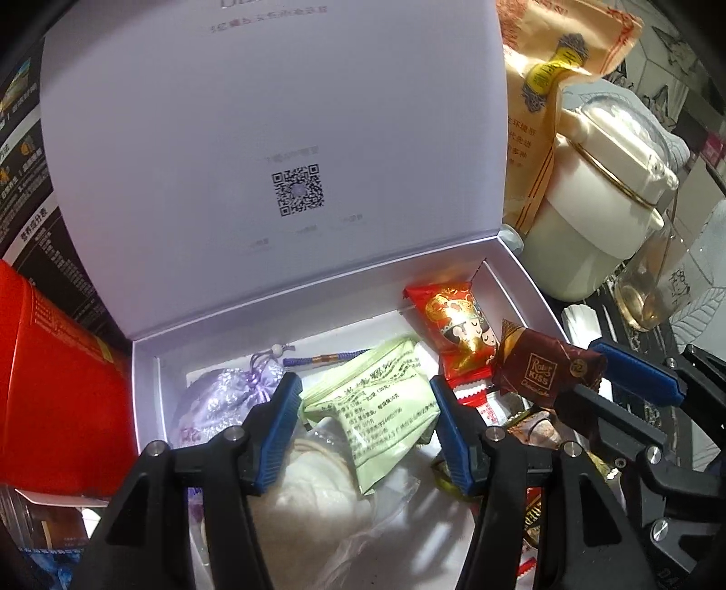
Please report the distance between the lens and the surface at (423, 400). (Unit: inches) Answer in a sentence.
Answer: From where the picture was taken, the surface at (423, 400) is about 3.7in away.
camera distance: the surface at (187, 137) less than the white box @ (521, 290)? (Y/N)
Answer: Y
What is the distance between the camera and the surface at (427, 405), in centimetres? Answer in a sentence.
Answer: From where the picture was taken, the surface at (427, 405) is about 9.4cm away.
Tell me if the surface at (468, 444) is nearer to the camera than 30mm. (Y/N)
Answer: N
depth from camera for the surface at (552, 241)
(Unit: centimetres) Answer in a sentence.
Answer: The surface at (552, 241) is at a depth of 15.0cm.
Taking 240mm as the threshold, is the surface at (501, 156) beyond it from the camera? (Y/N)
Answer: N
